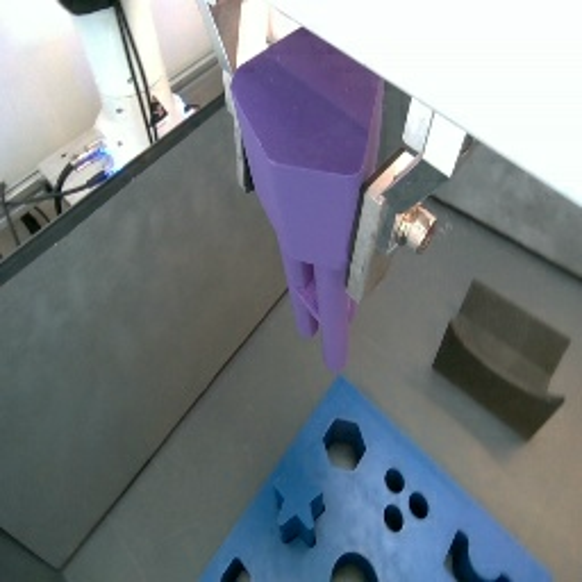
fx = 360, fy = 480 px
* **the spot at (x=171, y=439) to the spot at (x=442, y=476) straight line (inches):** 12.0
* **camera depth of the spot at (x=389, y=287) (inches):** 20.6
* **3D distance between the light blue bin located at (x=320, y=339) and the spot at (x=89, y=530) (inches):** No light blue bin in view
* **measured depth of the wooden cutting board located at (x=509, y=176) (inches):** Not visible
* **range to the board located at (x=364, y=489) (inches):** 13.6
